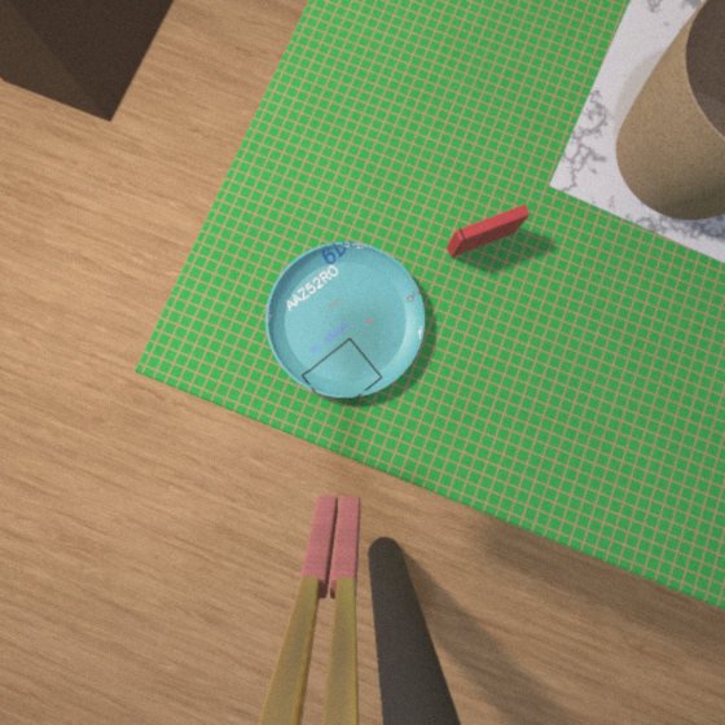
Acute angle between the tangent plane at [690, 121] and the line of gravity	2 deg
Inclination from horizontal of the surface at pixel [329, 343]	0 deg
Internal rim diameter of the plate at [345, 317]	127 mm
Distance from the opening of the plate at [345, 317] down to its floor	10 mm
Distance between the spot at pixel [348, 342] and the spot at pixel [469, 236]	129 mm
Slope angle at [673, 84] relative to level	87 deg
